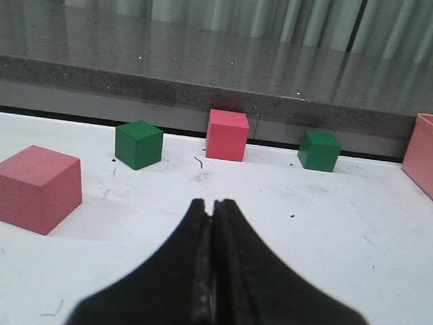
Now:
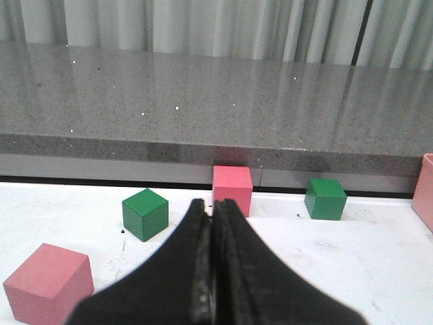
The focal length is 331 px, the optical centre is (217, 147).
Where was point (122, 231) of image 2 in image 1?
[113, 160]
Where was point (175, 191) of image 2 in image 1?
[169, 135]
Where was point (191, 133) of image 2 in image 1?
[190, 76]
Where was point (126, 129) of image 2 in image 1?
[123, 66]
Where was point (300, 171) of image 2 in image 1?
[296, 124]
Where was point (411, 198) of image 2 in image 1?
[401, 162]
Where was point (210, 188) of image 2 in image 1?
[205, 134]
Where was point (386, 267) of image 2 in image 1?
[377, 211]
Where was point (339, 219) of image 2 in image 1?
[331, 170]
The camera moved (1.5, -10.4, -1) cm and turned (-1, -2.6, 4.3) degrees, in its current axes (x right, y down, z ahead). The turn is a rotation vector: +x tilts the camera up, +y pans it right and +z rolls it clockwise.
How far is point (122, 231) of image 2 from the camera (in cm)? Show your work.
Match in image 1: (113, 160)
Lens distortion: small
Corrected for the turn = (113, 160) rotated by (1, 2.6, -4.3) degrees = (130, 161)
Disparity in y = 161 - 231 = -70 px
Pixels from centre = 161 - 147 = 14 px
Depth = (focal length · move down - pixels from centre · move ahead) / disparity = (331 · (-10.4) - 14 · (-1)) / (-70) = (-3442.4 - (-14)) / (-70) = -3428.4 / (-70) = 49.0 cm
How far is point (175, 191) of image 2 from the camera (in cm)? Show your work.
Match in image 1: (169, 135)
Lens distortion: small
Corrected for the turn = (169, 135) rotated by (1, 2.6, -4.3) degrees = (183, 132)
Disparity in y = 132 - 191 = -59 px
Pixels from centre = 132 - 147 = -15 px
Depth = (focal length · move down - pixels from centre · move ahead) / disparity = (331 · (-10.4) - (-15) · (-1)) / (-59) = (-3442.4 - 15) / (-59) = -3457.4 / (-59) = 58.6 cm
